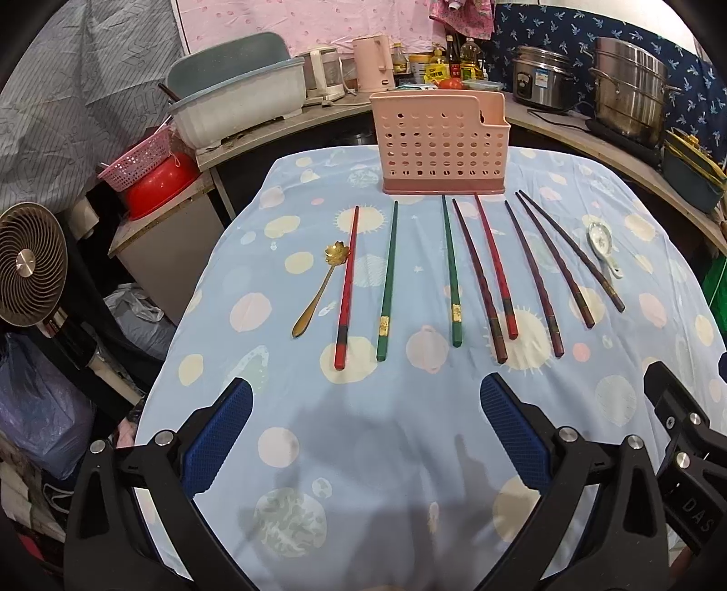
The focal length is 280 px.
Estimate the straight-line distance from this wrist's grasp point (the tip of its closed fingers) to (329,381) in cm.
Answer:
8.9

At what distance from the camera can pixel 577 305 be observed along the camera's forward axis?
21.8cm

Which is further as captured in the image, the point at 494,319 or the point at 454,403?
the point at 494,319

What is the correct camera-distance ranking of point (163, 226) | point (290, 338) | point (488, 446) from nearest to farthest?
point (488, 446)
point (290, 338)
point (163, 226)

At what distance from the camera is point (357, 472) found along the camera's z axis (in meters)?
0.158

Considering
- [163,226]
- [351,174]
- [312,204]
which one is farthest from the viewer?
[163,226]

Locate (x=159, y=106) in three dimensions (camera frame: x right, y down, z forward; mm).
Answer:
(-687, -632, 580)

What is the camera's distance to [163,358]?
2.375ft

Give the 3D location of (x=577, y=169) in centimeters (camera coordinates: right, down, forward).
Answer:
(41.7, -24.6, 38.6)

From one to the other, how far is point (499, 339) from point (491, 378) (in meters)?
0.119

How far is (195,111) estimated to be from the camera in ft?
1.666

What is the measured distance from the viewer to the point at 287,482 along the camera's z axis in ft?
0.508

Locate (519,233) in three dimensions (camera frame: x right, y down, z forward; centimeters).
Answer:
(18.6, -7.4, 29.4)

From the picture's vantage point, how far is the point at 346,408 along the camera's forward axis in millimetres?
192

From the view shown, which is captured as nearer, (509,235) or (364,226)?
(509,235)

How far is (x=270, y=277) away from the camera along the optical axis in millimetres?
300

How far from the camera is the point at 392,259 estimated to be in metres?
0.295

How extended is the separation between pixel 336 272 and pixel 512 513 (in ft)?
0.885

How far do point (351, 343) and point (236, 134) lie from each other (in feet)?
2.474

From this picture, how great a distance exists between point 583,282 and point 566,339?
8.6 centimetres

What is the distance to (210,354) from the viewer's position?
237 mm

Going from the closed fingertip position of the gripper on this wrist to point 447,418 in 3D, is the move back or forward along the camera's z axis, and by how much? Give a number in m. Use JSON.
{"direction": "forward", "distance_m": 0.046}

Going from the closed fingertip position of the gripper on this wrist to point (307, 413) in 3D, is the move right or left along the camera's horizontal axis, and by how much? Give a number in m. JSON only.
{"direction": "left", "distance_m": 0.041}

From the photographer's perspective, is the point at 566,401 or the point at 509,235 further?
the point at 509,235

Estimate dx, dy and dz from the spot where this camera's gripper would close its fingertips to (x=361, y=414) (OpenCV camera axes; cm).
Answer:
(-0.1, 5.0, 5.6)

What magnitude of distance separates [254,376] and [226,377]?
0.095ft

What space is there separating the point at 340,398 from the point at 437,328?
9.9cm
